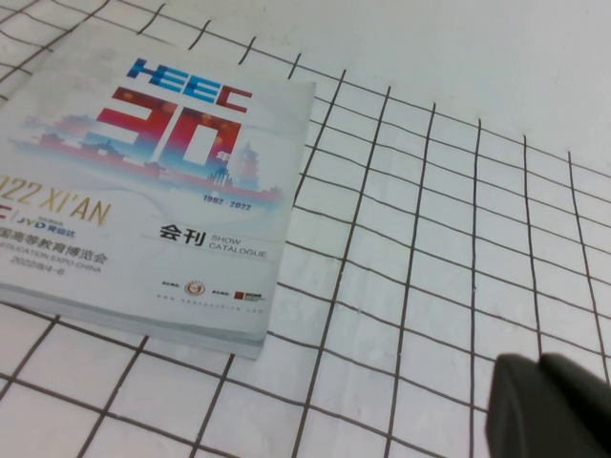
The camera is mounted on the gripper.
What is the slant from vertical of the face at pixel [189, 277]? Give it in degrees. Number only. 87
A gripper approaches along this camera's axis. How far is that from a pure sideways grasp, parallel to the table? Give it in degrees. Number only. 43
